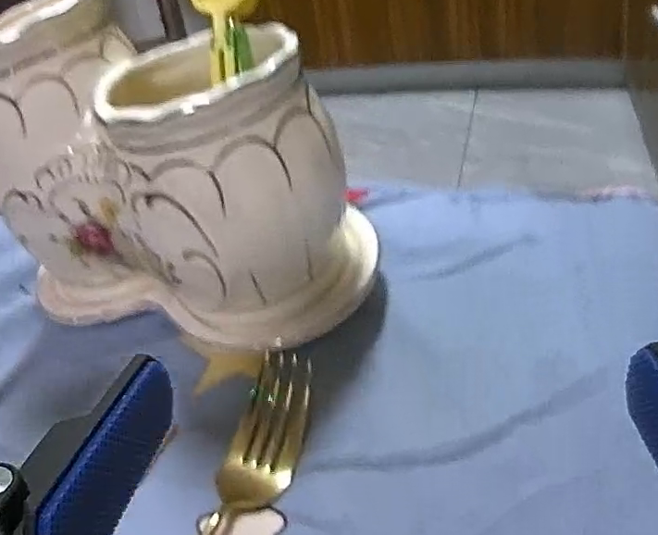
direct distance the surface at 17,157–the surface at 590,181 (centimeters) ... 116.2
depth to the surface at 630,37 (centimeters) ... 122.9
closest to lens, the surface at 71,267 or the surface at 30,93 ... surface at 30,93
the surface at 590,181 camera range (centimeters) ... 112.6
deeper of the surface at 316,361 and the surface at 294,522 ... surface at 316,361
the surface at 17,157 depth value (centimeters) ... 19.9
